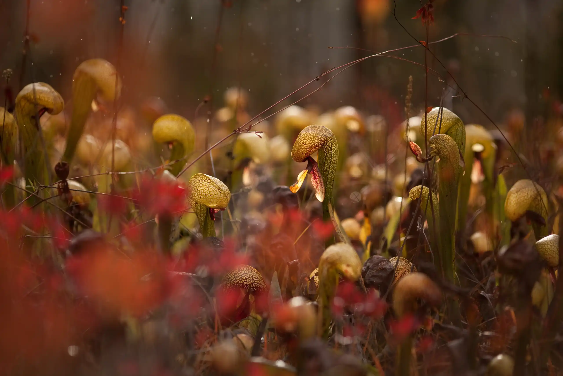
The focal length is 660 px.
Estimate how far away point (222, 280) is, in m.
0.767
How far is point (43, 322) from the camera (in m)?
0.648
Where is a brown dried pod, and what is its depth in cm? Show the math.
Pixel: (520, 261)
Edges: (503, 247), (538, 275)
Apparent size = √((538 − 503)² + (275 − 247)²) = 45 px
Physical size ≈ 4.3 cm
Depth = focal length × physical size ÷ apparent size = 660 × 4.3 ÷ 45 = 63.1 cm
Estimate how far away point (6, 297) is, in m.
0.639
